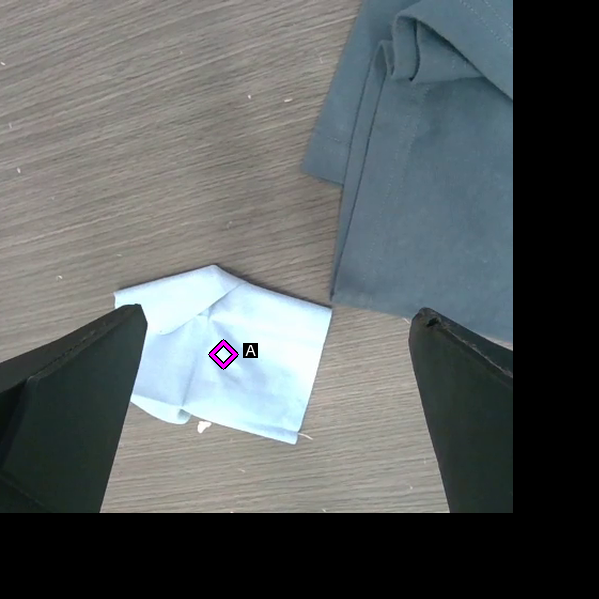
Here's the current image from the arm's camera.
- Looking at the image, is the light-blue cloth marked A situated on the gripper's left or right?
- Left, as far as I can tell.
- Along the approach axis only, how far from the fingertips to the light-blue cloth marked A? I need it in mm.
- Around 52 mm forward.
